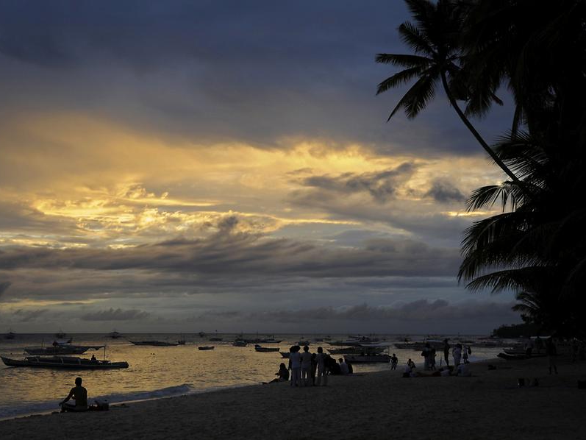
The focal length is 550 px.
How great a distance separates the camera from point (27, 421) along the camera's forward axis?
1514 centimetres

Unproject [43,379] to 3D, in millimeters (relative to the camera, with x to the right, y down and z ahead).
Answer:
(-21383, 13623, 47247)

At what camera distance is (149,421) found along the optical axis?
13818 millimetres

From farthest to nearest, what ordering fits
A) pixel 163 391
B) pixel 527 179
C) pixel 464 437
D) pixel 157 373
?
1. pixel 157 373
2. pixel 163 391
3. pixel 527 179
4. pixel 464 437

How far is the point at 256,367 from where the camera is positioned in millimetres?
59874

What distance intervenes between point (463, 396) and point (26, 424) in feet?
41.7

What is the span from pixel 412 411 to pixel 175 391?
23.0m

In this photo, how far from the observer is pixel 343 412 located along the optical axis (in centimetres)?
1440

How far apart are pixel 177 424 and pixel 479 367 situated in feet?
91.1

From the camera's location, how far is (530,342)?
71625 millimetres

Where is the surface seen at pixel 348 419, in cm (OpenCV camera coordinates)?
(132, 477, 1308)

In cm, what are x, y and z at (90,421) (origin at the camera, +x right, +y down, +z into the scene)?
(-527, 525, 1439)

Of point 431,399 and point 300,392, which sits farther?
point 300,392

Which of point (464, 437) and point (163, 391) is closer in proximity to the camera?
point (464, 437)

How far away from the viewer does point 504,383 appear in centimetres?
2169

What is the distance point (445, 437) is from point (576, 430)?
2707mm

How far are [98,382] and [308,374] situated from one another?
26914 millimetres

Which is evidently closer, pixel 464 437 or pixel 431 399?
pixel 464 437

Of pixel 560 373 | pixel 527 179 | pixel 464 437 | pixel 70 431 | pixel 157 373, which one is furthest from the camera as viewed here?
pixel 157 373

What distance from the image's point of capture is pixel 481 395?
682 inches

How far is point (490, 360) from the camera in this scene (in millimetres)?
53915

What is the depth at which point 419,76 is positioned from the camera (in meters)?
21.7

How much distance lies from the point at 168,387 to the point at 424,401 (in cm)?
2462
